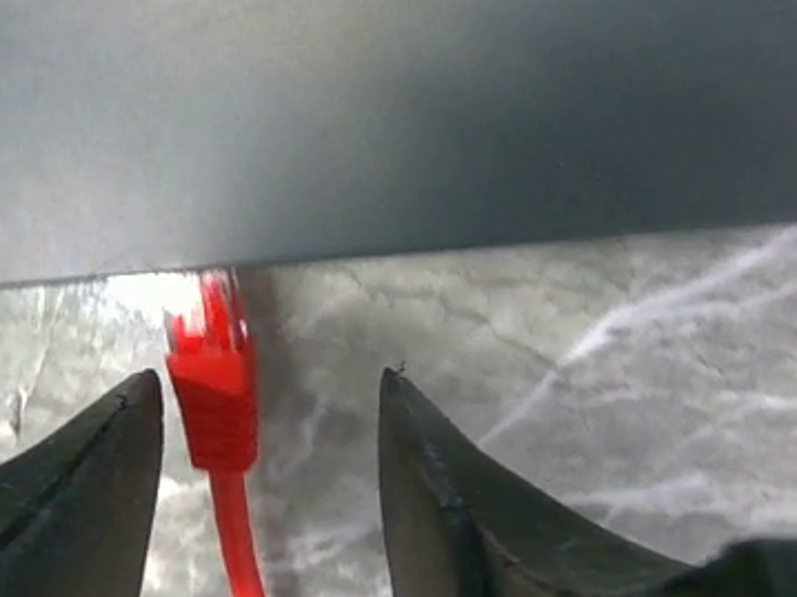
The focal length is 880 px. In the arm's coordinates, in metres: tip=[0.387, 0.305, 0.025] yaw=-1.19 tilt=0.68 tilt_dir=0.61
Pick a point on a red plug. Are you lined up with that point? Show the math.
Red plug: at (212, 382)
Going straight down, the gripper lands at: (265, 396)
Error right in the picture ≈ -0.007 m
Error up in the picture ≈ 0.004 m
Picture right, in the arm's axes = (cos(yaw), sin(yaw)) = (cos(-1.19), sin(-1.19)) = (0.372, -0.928)
Picture up, in the arm's axes = (-sin(yaw), cos(yaw)) = (0.928, 0.372)
Move = error right · picture right + error up · picture up = -0.007 · (0.372, -0.928) + 0.004 · (0.928, 0.372) = (0.001, 0.008) m
Goal = tip + move = (0.387, 0.305) + (0.001, 0.008) = (0.388, 0.313) m
Distance to move = √(0.001² + 0.008²) = 0.008 m
Lined up (within 0.02 m)? 0.008 < 0.02, so yes
